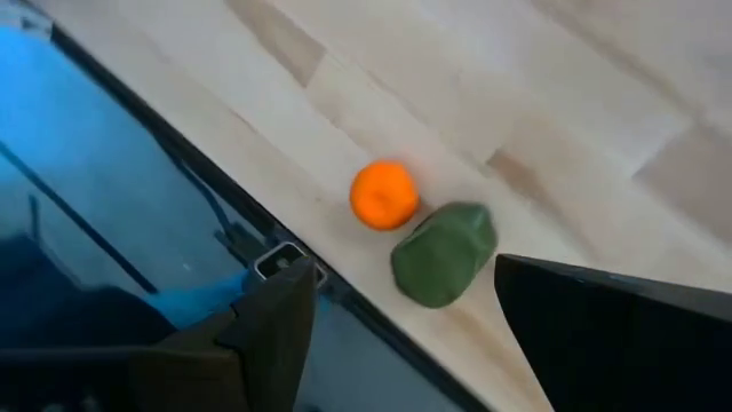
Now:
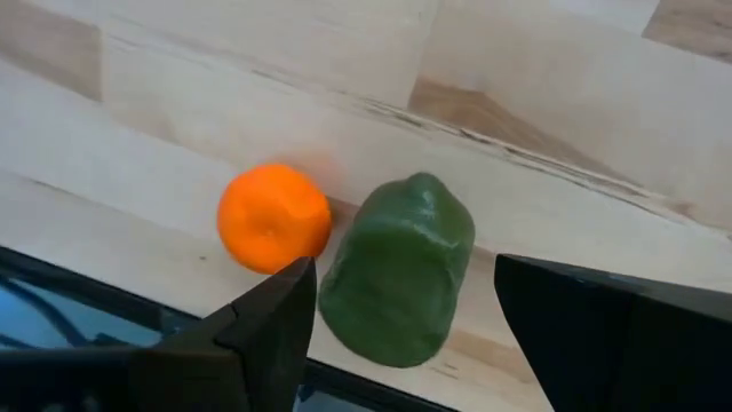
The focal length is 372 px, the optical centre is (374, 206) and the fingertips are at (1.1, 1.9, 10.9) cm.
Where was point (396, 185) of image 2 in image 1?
[464, 205]
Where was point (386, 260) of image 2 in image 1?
[444, 242]
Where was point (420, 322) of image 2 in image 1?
[448, 281]
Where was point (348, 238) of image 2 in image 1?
[426, 223]
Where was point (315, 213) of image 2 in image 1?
[410, 201]
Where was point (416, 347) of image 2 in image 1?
[439, 296]
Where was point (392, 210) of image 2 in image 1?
[458, 217]
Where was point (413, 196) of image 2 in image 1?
[472, 214]
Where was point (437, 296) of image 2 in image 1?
[464, 270]
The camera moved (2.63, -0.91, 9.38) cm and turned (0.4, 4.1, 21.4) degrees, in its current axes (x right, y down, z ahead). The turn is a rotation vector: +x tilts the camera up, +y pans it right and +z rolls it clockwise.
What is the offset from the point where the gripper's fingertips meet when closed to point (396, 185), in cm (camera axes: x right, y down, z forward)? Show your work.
Match in image 1: (464, 205)
Lens distortion: small
Corrected for the turn = (464, 205) rotated by (-0.4, -4.1, -21.4) degrees = (431, 180)
Shift in x = 431 - 396 = 35 px
Pixels from centre = 431 - 374 = 57 px
Depth = (focal length · move right - pixels from centre · move ahead) / shift = (372 · 2.63 - 57 · 9.38) / 35 = (978.36 - 534.66) / 35 = 443.7 / 35 = 12.7 cm
Right of the camera = (x - centre x) · depth / focal length = (396 - 374) · 12.7 / 372 = 0.8 cm
Down from the camera = (y - centre y) · depth / focal length = (185 - 206) · 12.7 / 372 = -0.7 cm
Offset = (right, down, depth) - fingertips = (0.8, -0.7, 12.7) - (1.1, 1.9, 10.9) = (-0.3, -2.6, 1.8) cm
Between the fingers? no
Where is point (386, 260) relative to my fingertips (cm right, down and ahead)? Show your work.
Match in image 1: (444, 242)
Lens distortion: small
Corrected for the turn = (444, 242) rotated by (-0.4, -4.1, -21.4) degrees = (426, 221)
Shift in x = 426 - 386 = 40 px
Pixels from centre = 426 - 374 = 52 px
Depth = (focal length · move right - pixels from centre · move ahead) / shift = (372 · 2.63 - 52 · 9.38) / 40 = (978.36 - 487.76) / 40 = 490.6 / 40 = 12.3 cm
Right of the camera = (x - centre x) · depth / focal length = (386 - 374) · 12.3 / 372 = 0.4 cm
Down from the camera = (y - centre y) · depth / focal length = (260 - 206) · 12.3 / 372 = 1.8 cm
Offset = (right, down, depth) - fingertips = (0.4, 1.8, 12.3) - (1.1, 1.9, 10.9) = (-0.7, -0.1, 1.4) cm
Between the fingers? maybe
